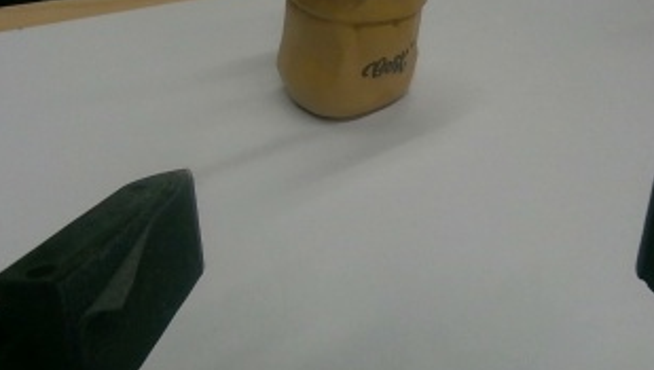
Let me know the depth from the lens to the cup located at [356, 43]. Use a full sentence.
From where the picture was taken, the cup located at [356, 43] is about 9.2 inches away.
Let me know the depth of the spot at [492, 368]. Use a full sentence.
From where the picture was taken, the spot at [492, 368] is about 6.3 inches away.
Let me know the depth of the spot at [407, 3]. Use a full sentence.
From where the picture was taken, the spot at [407, 3] is about 9.2 inches away.
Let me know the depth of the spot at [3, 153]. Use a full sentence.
From where the picture was taken, the spot at [3, 153] is about 9.5 inches away.
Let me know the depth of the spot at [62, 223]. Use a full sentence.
From where the picture was taken, the spot at [62, 223] is about 8.2 inches away.
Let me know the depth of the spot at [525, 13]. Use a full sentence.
From where the picture was taken, the spot at [525, 13] is about 15.8 inches away.
